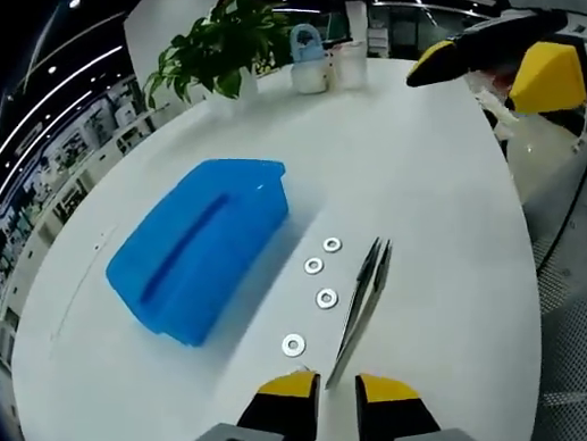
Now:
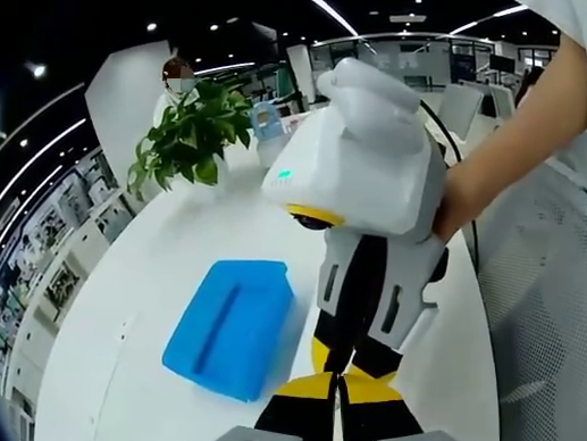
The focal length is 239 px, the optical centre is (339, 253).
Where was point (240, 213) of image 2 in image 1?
[256, 127]
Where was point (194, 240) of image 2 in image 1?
[199, 151]
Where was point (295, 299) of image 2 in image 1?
[289, 218]
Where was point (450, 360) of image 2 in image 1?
[488, 354]
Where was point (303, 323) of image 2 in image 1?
[292, 249]
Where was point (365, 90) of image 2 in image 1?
moved
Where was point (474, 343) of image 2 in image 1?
[522, 336]
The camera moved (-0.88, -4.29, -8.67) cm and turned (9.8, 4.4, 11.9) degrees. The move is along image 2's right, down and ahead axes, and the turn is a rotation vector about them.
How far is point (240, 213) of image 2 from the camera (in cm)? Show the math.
Match in image 1: (256, 127)
Lens distortion: too large to triangulate
Depth ≈ 51.0 cm
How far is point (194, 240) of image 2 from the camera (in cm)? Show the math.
Match in image 1: (199, 151)
Lens distortion: too large to triangulate
Depth ≈ 47.5 cm
